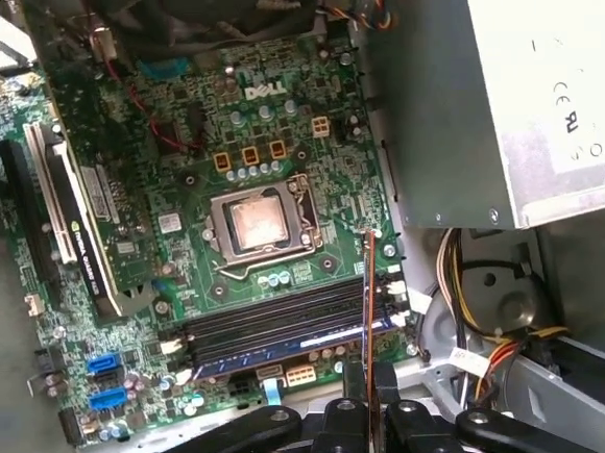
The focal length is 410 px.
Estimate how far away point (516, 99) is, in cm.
14.1
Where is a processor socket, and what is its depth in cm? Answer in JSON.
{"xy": [263, 226], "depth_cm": 27.0}
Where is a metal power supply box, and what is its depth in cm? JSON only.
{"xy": [525, 104], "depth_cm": 14.2}
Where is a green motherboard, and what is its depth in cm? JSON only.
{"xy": [225, 169], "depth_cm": 26.4}
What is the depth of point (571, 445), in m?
0.093
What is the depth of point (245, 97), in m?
0.269
